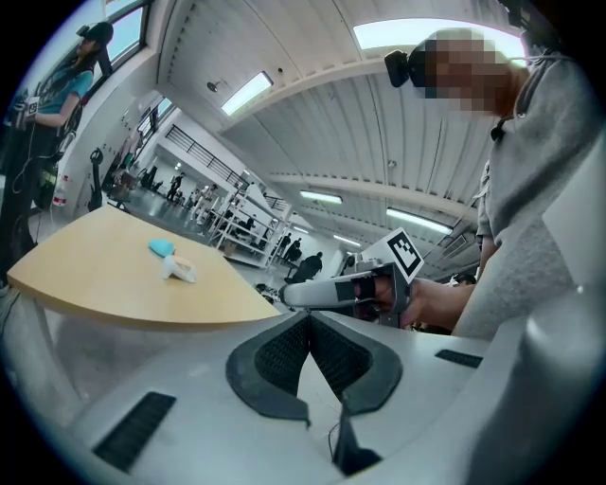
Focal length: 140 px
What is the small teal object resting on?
The light wood tabletop
Say the depth of the surface at x=419, y=214. Round it.
The z-distance from the camera to the surface at x=419, y=214 is 8 ft.
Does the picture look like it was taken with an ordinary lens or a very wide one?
It looks like a very wide fisheye lens, with curved lines and dark corners.
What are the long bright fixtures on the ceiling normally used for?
They are normally used to light up the room.
Out of the surface at x=360, y=188 and the surface at x=352, y=218, which is closer in?
Comparing the surface at x=360, y=188 with the surface at x=352, y=218, the nearer to the camera is the surface at x=360, y=188.
When you look at this picture and think about how far things are from the camera, which would you say is nearer, the surface at x=338, y=258 or the surface at x=410, y=135?
In the depth comparison of the surface at x=338, y=258 and the surface at x=410, y=135, the closer one is the surface at x=410, y=135.
For this image, is the spot at x=178, y=270 less than 3.7 ft away from the camera? Return a boolean.
True
